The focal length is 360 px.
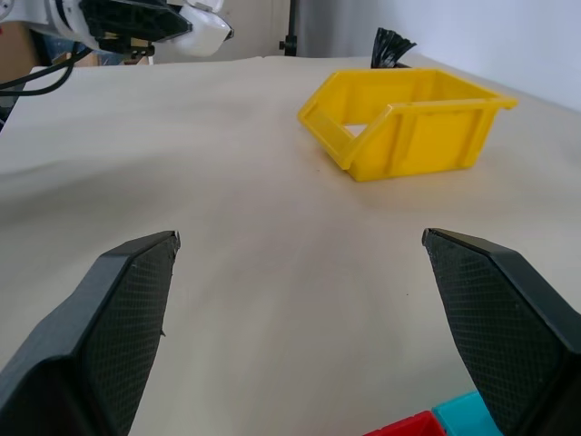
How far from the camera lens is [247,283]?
246mm

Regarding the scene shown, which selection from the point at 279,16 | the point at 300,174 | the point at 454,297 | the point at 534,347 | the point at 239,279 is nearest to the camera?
the point at 534,347

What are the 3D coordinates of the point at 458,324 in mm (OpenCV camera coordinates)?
(41, 25, 83)

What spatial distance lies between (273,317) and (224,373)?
0.047 metres

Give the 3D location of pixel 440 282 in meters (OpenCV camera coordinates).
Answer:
(0.041, 0.017, 0.094)

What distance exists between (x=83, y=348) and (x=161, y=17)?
0.297 m

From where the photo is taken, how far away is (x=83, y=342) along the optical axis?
0.055 meters

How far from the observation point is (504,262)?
0.071 m

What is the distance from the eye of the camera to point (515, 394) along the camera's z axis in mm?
65

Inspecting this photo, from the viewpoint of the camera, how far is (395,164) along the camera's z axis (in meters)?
0.358

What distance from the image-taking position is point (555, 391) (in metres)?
0.058

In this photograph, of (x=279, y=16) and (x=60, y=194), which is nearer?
(x=60, y=194)

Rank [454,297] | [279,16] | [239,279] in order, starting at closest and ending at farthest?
[454,297]
[239,279]
[279,16]

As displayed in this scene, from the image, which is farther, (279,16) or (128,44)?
(279,16)

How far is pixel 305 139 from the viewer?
447 millimetres

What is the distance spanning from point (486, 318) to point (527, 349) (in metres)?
0.011

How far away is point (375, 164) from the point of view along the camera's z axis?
35.1 centimetres

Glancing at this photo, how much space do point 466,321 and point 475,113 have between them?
0.335m

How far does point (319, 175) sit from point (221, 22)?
0.169m

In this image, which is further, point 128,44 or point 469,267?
point 128,44

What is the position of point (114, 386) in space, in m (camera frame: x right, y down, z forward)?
(-0.030, 0.030, 0.063)

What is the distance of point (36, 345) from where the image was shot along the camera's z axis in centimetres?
5.5

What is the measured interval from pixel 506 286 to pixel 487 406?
0.026 m
